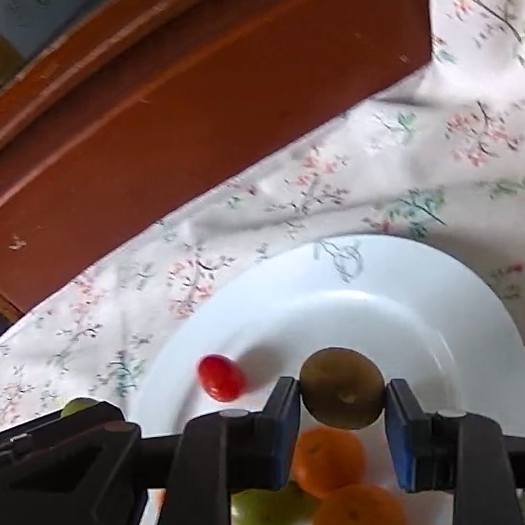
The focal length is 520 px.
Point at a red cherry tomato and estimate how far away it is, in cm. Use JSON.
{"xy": [223, 380], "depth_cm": 24.1}
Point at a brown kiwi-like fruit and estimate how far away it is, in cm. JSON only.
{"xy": [340, 383], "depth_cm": 13.9}
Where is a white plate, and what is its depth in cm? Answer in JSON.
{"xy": [394, 300], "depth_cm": 24.1}
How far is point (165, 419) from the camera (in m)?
0.255
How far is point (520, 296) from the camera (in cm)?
22.0
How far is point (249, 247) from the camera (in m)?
0.311
